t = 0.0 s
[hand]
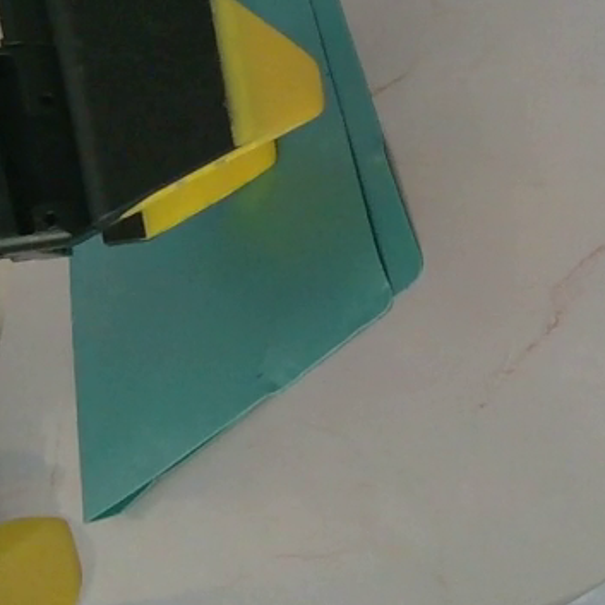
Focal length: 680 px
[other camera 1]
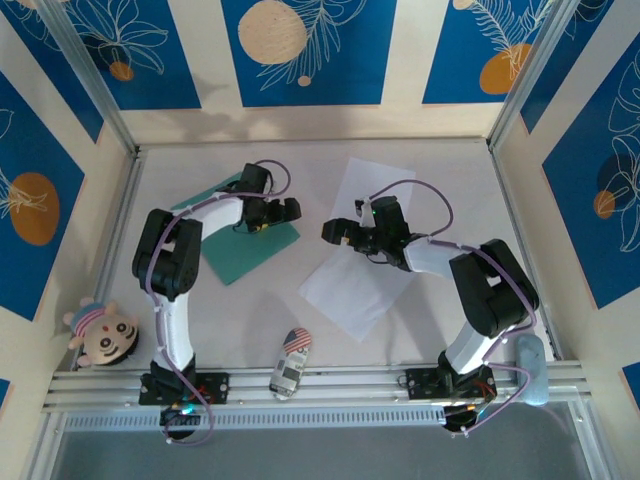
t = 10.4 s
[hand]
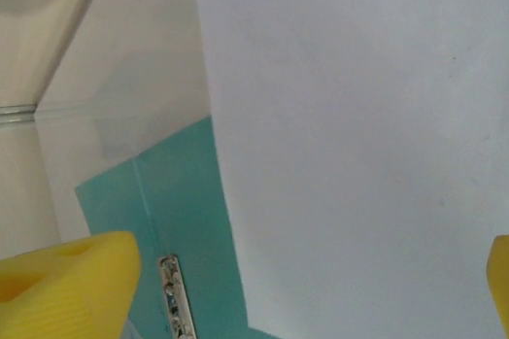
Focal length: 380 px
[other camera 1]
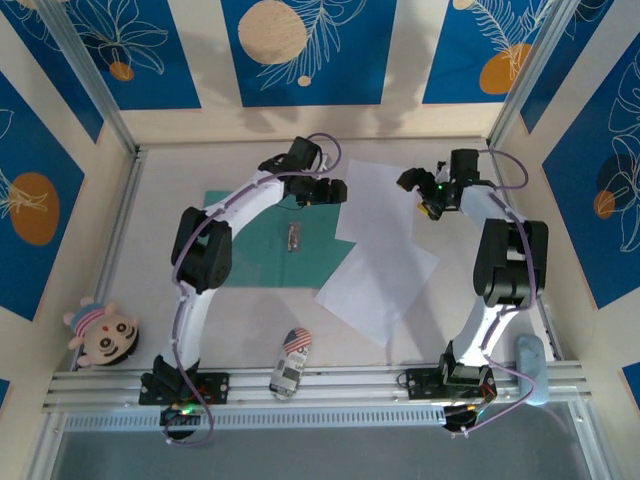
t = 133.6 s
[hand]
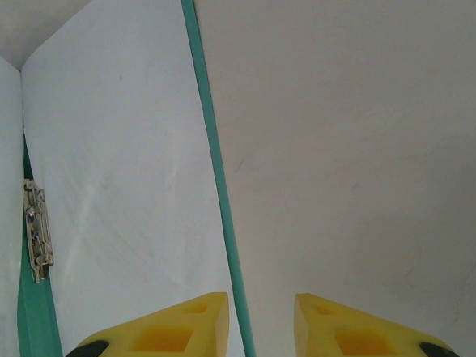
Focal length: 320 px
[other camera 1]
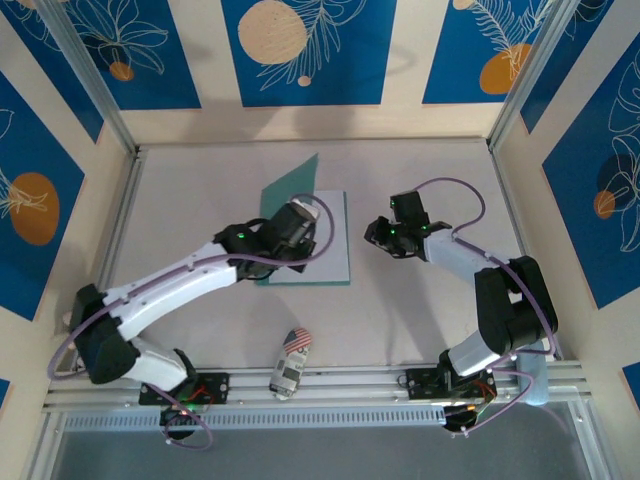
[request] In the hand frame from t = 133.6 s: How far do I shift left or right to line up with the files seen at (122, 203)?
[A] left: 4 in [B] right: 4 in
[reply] [A]
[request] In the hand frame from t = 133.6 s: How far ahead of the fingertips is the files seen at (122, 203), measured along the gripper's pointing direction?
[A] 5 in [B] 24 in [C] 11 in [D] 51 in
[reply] [A]
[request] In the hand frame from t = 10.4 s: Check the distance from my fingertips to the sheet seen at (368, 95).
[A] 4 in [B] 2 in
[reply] [A]
